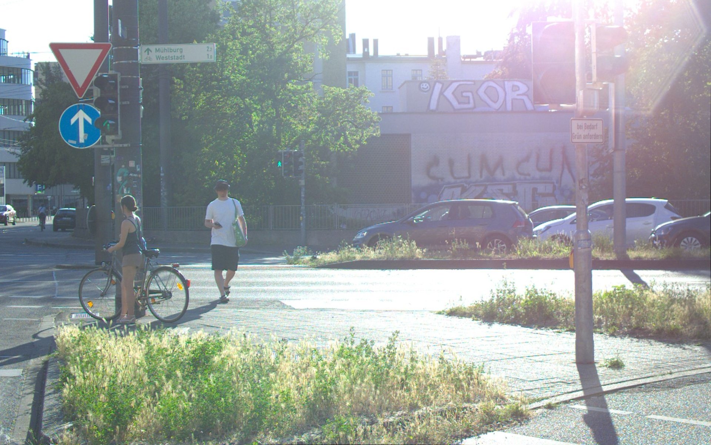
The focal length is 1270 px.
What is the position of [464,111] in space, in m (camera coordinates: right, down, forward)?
(4.72, -4.50, 53.89)

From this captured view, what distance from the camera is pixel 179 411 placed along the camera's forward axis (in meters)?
7.46

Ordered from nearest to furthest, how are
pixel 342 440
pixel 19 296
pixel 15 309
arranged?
pixel 342 440 < pixel 15 309 < pixel 19 296

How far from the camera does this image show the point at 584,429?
8624mm

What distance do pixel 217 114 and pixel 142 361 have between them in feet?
122

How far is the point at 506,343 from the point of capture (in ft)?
43.7

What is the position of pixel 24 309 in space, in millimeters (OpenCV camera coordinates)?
(-4744, 1302, 18314)

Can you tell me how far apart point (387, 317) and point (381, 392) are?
25.7ft

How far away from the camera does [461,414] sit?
857 centimetres

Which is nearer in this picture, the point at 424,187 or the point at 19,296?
the point at 19,296

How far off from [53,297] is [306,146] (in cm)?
2566

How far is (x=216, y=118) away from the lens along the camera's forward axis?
5157 centimetres

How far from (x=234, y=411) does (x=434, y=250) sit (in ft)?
64.1

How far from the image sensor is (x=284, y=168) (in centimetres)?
4322

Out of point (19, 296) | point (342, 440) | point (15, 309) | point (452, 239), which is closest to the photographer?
point (342, 440)

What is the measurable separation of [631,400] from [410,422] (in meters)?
2.41

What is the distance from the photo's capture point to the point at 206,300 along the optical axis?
63.7 feet

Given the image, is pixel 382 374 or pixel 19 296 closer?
pixel 382 374

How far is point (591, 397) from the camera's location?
9.78 meters

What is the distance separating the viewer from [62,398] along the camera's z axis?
9.57m

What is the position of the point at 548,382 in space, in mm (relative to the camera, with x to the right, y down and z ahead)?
(1625, 1360, 10568)

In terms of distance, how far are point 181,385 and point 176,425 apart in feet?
0.91

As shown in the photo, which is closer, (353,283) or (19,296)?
(19,296)
